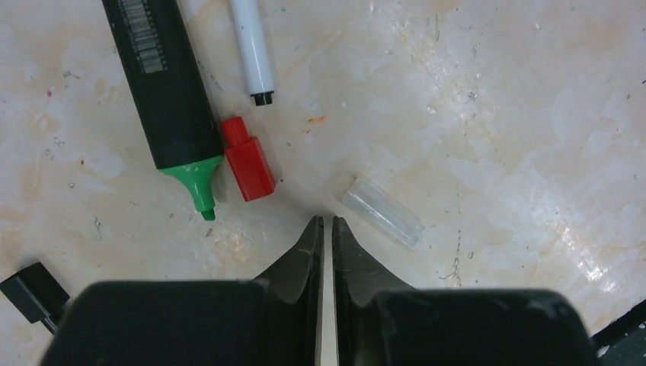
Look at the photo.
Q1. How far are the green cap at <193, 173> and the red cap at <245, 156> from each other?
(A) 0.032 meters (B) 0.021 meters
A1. B

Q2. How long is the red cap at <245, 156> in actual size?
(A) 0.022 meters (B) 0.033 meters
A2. B

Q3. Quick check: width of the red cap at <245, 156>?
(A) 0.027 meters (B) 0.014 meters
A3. B

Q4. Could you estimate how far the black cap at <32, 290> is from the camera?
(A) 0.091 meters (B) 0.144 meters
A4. B

